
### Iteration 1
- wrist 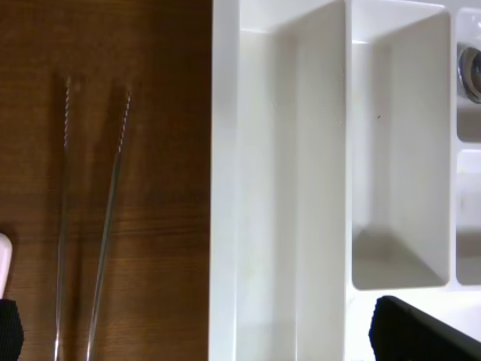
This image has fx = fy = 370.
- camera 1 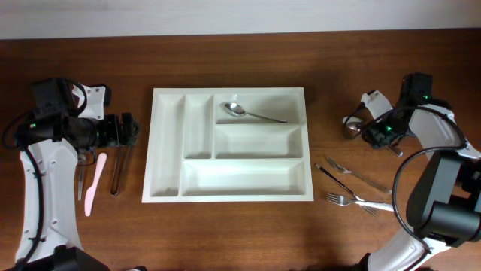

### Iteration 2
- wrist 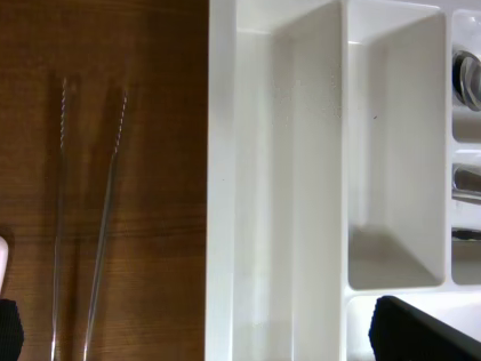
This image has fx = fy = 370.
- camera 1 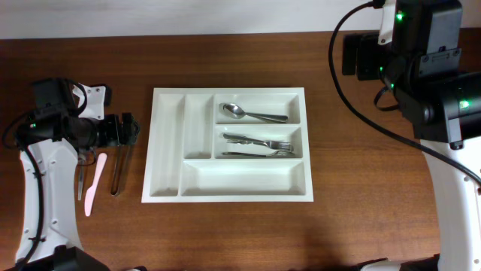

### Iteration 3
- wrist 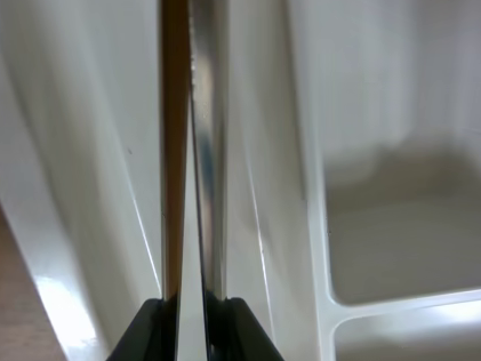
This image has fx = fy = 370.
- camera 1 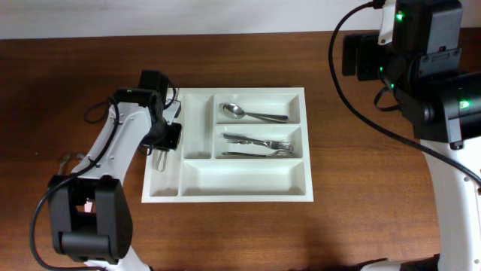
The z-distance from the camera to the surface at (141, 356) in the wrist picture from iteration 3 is 6.4 cm.
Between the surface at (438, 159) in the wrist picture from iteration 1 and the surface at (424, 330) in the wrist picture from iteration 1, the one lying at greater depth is the surface at (438, 159) in the wrist picture from iteration 1.
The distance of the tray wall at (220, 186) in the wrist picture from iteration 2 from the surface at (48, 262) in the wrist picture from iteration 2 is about 12.9 cm.
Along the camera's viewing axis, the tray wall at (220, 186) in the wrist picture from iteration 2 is 22.4 cm out.
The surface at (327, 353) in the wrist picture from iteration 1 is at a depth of 26.1 cm.
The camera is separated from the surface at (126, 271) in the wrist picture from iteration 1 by 25.2 cm.
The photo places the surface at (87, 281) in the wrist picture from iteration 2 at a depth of 24.4 cm.
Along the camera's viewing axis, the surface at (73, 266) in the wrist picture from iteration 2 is 24.2 cm out.
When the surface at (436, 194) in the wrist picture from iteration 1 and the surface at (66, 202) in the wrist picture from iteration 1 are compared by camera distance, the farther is the surface at (436, 194) in the wrist picture from iteration 1.
